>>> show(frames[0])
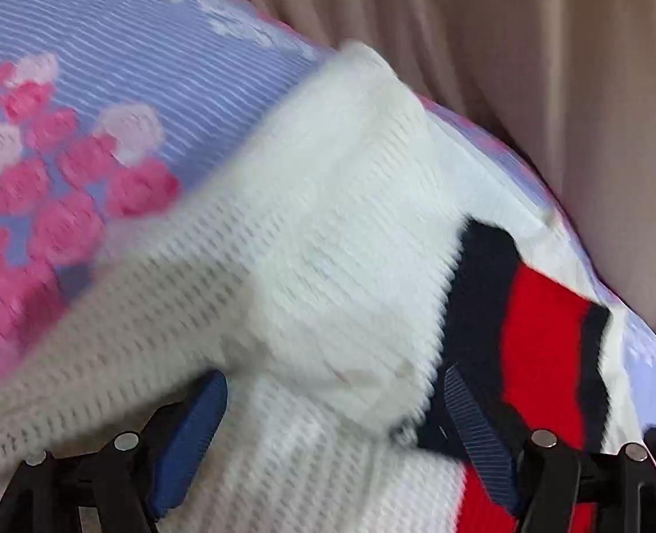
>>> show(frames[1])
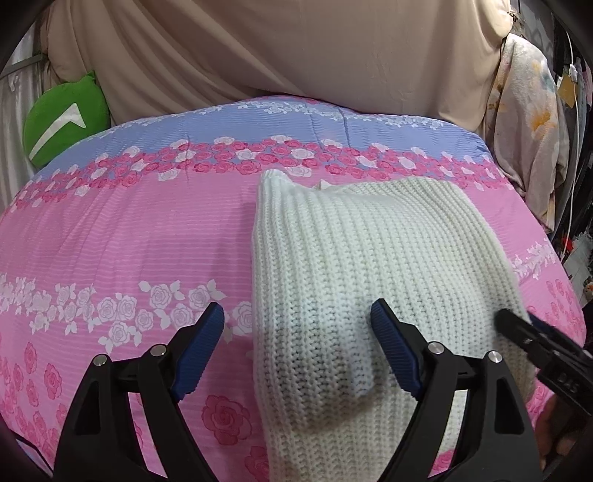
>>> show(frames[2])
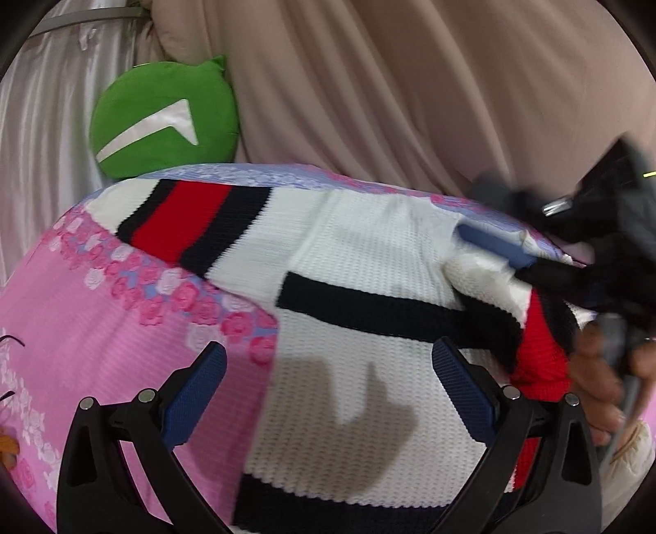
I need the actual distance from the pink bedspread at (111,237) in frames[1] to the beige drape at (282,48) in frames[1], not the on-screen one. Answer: Roughly 49.8 centimeters in a straight line.
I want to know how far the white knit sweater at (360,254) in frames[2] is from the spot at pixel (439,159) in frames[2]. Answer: approx 26.2 centimeters
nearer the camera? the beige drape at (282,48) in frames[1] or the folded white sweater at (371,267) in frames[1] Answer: The closer one is the folded white sweater.
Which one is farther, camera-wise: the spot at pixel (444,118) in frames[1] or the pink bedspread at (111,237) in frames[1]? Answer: The spot at pixel (444,118) in frames[1] is farther.
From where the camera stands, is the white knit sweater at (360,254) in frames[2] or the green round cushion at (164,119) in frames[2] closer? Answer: The white knit sweater, it seems.
